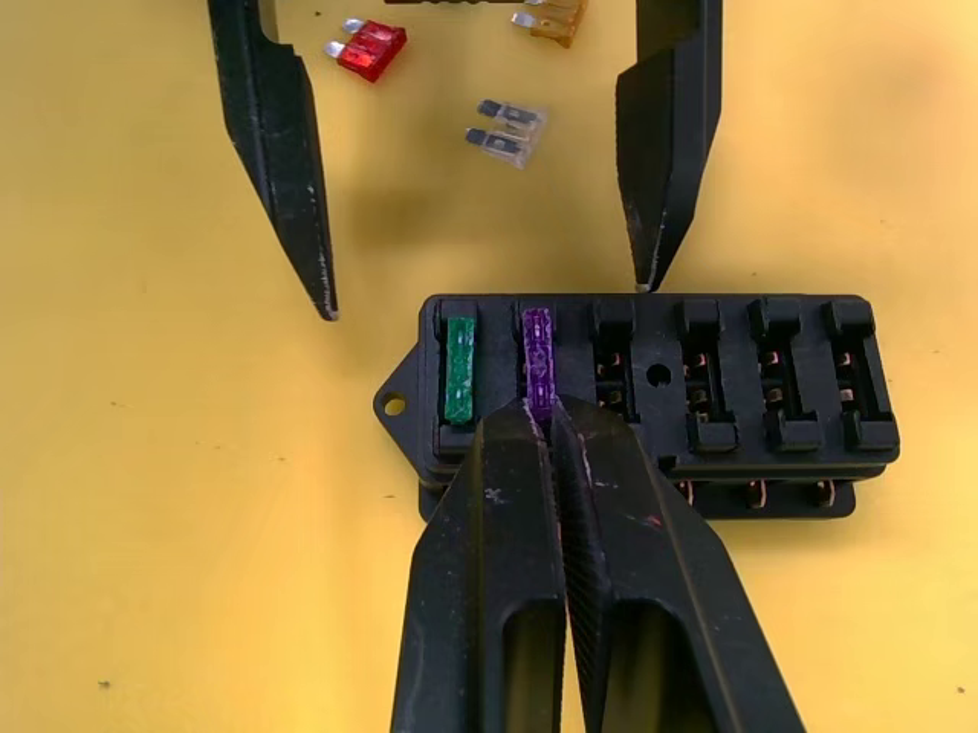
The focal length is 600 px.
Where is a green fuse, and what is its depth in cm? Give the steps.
Location: (460, 362)
Edge pixels: (458, 423), (460, 318)
Span in pixels = √((460 - 458)² + (423 - 318)²) = 105 px
Real span ≈ 2.2 cm
Depth = focal length × real span / span in pixels = 600 × 2.2 / 105 = 12.6 cm
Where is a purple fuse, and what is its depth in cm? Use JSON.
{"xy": [538, 327], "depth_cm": 11.6}
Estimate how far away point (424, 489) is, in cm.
13.0
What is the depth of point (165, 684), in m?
0.118
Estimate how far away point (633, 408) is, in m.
0.120
